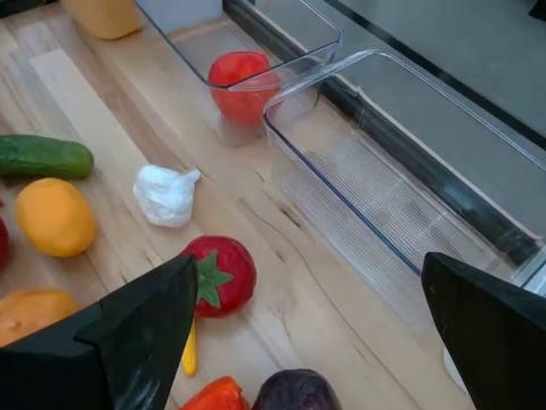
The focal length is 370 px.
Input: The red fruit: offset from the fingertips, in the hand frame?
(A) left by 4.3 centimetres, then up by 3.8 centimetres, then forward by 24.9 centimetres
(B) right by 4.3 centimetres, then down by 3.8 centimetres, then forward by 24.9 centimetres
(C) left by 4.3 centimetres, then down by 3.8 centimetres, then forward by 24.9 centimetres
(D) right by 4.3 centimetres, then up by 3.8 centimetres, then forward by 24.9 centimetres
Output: (A) left by 4.3 centimetres, then up by 3.8 centimetres, then forward by 24.9 centimetres
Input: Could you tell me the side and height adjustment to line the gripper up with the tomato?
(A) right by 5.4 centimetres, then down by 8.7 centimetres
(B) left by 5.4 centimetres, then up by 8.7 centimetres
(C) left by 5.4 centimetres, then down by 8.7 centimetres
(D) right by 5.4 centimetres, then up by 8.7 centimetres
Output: (C) left by 5.4 centimetres, then down by 8.7 centimetres
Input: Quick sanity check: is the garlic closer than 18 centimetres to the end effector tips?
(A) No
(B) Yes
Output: (A) No
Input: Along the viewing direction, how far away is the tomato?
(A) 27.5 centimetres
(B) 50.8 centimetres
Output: (A) 27.5 centimetres
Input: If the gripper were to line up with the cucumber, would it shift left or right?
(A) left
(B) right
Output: (A) left
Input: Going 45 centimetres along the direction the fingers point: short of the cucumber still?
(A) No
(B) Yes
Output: (A) No
